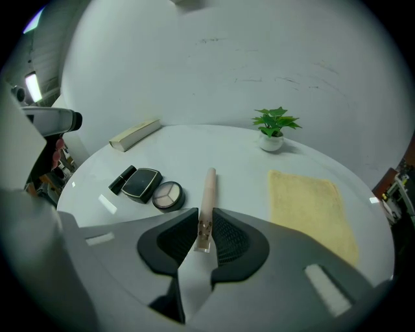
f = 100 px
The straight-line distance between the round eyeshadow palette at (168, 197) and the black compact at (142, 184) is six centimetres.
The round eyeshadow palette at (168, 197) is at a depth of fourteen centimetres.
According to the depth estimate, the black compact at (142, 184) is fifteen centimetres from the camera.
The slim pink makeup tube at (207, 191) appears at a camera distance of thirteen centimetres.
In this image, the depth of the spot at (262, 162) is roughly nineteen centimetres.
